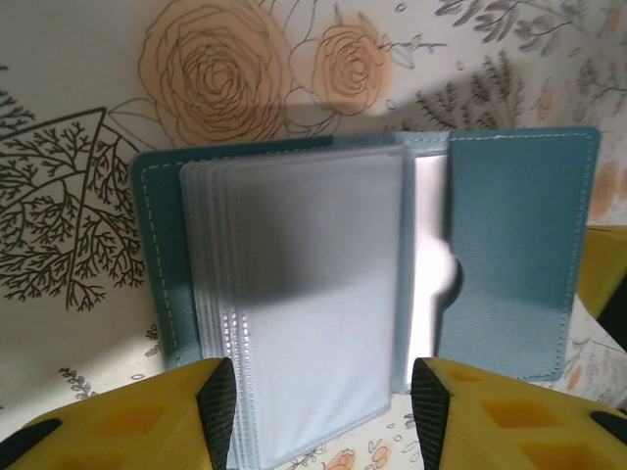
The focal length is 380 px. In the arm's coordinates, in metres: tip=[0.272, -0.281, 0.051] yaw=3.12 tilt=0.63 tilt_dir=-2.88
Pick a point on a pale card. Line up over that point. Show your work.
Pale card: at (428, 245)
Going straight down, the gripper lands at: (284, 341)
Offset right in the image ≈ 0.058 m
Offset up in the image ≈ 0.017 m
Image right, in the arm's axes = (cos(yaw), sin(yaw)) = (cos(3.12), sin(3.12)) = (-1.000, 0.022)
Image up, in the arm's axes = (-sin(yaw), cos(yaw)) = (-0.022, -1.000)
Move = offset right × image right + offset up × image up = 0.058 × (-1.000, 0.022) + 0.017 × (-0.022, -1.000) = (-0.058, -0.016) m
Goal = tip + move = (0.272, -0.281) + (-0.058, -0.016) = (0.214, -0.297) m
Distance to move = √((-0.058)² + (-0.016)²) = 0.060 m
Lined up before the move (within 0.02 m)? 0.060 ≥ 0.02, so no
